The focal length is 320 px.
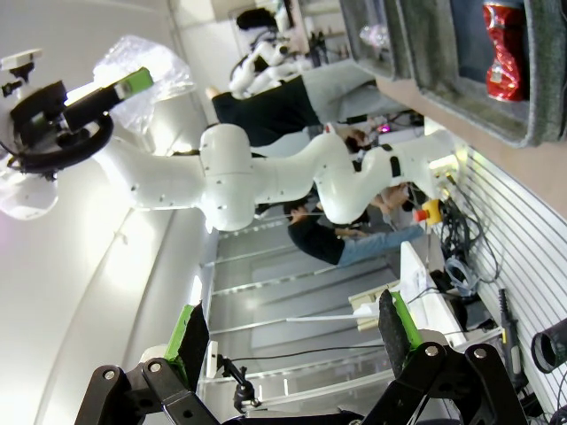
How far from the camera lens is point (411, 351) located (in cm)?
9.7

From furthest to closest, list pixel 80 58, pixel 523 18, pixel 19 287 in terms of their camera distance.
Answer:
1. pixel 80 58
2. pixel 19 287
3. pixel 523 18

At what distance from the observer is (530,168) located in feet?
1.125

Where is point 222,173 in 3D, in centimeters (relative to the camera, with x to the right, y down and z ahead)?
(-11.8, -9.7, 64.9)

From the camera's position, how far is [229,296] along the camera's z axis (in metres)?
3.893

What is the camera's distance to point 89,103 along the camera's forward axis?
0.286 meters

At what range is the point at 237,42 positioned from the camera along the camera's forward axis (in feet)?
16.403

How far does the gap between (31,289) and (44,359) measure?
1.367 feet

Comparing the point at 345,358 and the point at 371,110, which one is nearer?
the point at 371,110

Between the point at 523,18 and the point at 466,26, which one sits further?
the point at 466,26

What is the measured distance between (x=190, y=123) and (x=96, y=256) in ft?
11.080

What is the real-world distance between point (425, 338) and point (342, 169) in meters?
0.719

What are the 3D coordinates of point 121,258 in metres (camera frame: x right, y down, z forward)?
(-1.303, 0.306, 2.426)

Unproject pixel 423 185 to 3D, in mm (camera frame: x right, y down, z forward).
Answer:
(405, -103, 860)

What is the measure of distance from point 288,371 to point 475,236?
108.90 inches

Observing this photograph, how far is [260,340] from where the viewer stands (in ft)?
11.338

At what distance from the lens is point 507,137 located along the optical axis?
28.8 centimetres

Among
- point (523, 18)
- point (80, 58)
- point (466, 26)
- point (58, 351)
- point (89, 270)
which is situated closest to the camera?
point (523, 18)

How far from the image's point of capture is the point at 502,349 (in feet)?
2.126

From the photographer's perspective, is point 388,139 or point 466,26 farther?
point 388,139

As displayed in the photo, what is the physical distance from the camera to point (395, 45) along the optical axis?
506 mm

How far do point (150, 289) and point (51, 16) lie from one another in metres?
2.659

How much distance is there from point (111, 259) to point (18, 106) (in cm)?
231.5
